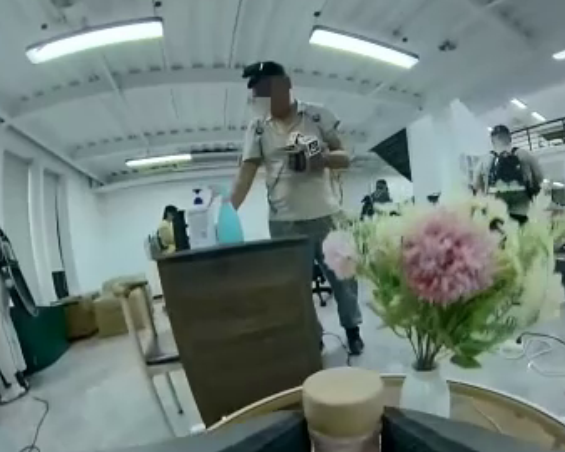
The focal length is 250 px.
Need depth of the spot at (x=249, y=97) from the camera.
approx. 143.3 inches
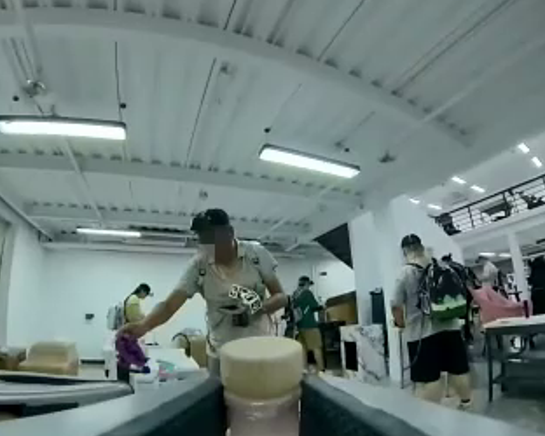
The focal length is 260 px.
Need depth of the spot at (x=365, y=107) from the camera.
approx. 92.1 inches
